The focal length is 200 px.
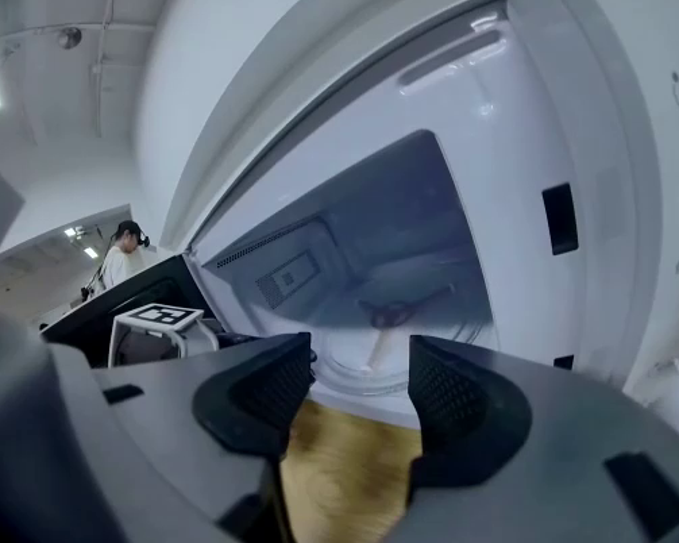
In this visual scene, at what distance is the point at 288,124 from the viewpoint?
0.073 metres

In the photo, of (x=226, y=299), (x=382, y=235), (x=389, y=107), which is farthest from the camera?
(x=382, y=235)

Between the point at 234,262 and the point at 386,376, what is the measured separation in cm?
23.5

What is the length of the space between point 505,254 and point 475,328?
16.5 cm

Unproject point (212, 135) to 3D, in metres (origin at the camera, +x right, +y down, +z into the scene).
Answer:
(-0.571, -0.563, 0.698)

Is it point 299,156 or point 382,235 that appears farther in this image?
point 382,235

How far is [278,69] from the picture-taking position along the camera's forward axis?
0.470 metres

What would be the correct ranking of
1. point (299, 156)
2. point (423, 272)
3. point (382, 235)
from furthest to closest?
point (382, 235) → point (423, 272) → point (299, 156)

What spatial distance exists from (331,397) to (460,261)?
26.1 cm

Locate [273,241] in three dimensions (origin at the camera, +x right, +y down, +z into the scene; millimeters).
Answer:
(-112, -49, 334)

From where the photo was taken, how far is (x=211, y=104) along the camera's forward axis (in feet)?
1.770

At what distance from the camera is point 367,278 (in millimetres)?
412

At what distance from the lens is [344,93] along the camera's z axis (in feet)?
0.189

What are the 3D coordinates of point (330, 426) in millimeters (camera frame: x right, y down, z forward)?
(-14, 180, 214)

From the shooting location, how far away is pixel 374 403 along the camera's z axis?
16.7cm

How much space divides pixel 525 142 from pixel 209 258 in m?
0.259

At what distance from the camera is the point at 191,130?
68.1 centimetres

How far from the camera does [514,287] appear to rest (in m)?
0.060

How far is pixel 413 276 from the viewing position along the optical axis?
13.09 inches

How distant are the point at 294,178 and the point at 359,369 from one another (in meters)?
0.198

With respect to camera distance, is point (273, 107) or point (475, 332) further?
point (273, 107)

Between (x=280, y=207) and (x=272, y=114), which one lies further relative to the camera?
(x=272, y=114)

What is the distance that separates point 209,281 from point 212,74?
0.807 m
